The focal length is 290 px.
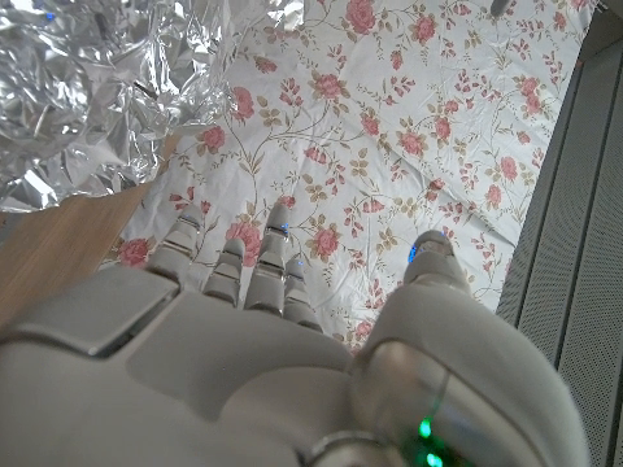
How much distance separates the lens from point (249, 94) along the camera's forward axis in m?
0.62

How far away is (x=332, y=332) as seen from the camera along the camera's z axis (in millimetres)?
614

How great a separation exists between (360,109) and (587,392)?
4.101 ft

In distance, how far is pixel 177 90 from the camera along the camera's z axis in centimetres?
32.5

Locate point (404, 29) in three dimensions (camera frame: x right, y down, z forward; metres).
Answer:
(0.234, -0.480, 0.768)

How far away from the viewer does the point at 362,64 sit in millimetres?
719

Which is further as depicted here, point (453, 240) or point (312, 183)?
point (453, 240)

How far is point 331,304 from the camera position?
620mm

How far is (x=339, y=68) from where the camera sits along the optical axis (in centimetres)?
69.7

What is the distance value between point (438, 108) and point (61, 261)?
0.85 meters

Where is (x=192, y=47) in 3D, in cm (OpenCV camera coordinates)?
(-13.2, -19.1, 31.8)

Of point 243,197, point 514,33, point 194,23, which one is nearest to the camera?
point 194,23

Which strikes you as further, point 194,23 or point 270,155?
point 270,155

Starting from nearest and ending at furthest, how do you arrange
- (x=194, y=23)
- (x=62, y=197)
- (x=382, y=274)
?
(x=62, y=197) → (x=194, y=23) → (x=382, y=274)

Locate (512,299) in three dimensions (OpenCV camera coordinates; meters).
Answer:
(1.019, 0.312, 1.535)

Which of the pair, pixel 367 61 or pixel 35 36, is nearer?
pixel 35 36

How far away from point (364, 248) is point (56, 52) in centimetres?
59.6

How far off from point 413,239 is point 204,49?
22.80 inches

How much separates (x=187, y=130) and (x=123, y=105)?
0.312 feet

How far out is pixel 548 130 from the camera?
0.90 m

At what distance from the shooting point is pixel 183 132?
36.2 cm

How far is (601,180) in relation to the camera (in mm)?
1461

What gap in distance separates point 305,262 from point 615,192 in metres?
1.58
